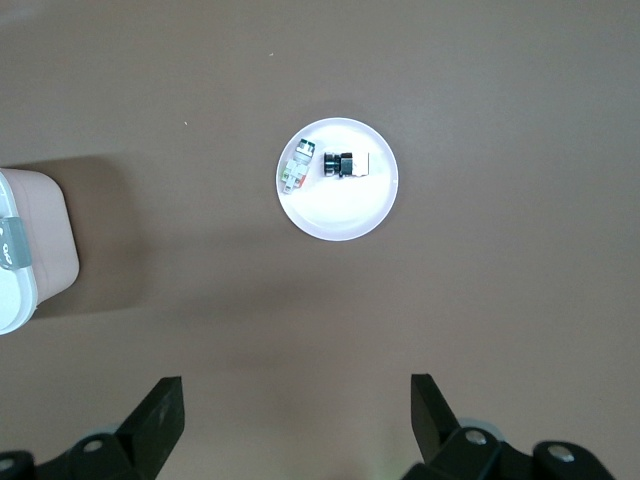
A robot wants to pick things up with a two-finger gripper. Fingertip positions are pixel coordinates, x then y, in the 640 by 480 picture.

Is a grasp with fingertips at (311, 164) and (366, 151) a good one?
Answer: No

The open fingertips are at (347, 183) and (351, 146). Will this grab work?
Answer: Yes

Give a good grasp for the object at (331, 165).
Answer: [[317, 163], [358, 164]]

